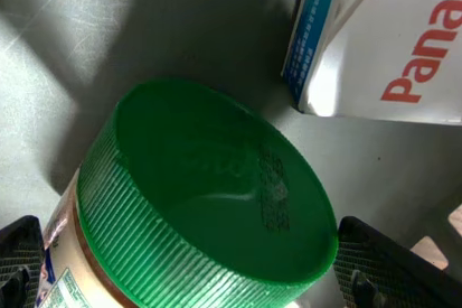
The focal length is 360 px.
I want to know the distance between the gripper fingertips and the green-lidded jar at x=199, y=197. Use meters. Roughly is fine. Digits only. 0.02
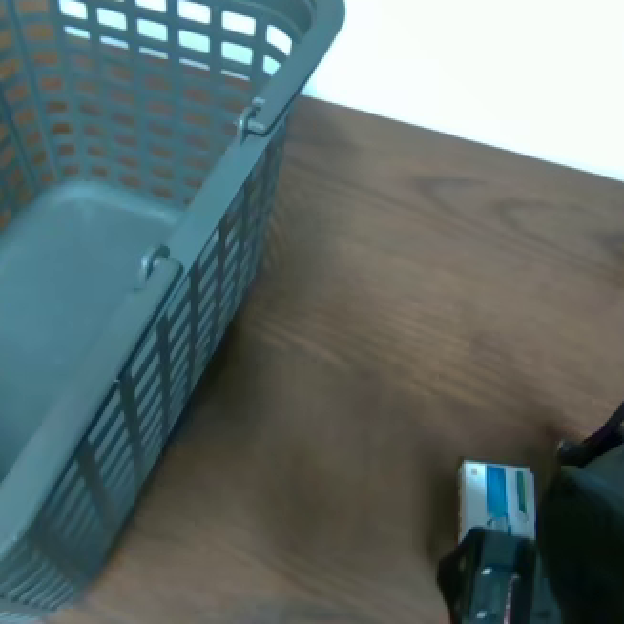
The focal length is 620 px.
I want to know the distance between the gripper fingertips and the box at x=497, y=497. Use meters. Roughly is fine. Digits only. 0.41
